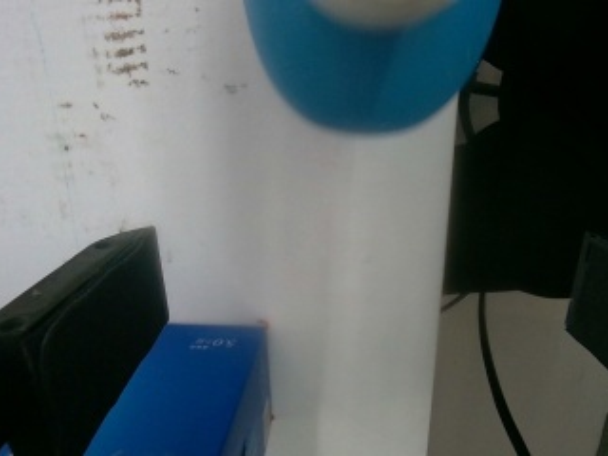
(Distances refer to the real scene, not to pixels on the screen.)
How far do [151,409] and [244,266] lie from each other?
0.122 m

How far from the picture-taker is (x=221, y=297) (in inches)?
13.72

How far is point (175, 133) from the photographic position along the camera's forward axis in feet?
1.034

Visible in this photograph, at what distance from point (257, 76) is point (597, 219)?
348mm

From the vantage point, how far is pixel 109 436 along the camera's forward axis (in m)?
0.243

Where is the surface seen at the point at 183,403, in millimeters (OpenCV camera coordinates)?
(-76, 111, 264)

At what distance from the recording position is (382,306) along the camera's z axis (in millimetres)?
339

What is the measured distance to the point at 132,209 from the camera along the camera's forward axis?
0.335 m

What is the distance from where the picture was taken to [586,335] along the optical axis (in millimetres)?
84

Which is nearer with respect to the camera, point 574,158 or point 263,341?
point 263,341

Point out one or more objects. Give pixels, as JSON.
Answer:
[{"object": "bottle", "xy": [369, 67]}]

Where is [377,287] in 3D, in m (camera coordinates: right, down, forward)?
(0.060, 0.049, 0.335)

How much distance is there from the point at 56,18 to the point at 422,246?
1.037ft

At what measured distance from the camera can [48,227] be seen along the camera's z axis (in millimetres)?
345

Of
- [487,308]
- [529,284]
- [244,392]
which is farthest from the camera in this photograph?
[487,308]

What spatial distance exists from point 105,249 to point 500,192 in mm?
420

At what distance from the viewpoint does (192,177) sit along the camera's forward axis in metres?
0.323

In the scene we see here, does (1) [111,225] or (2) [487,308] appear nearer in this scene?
(1) [111,225]
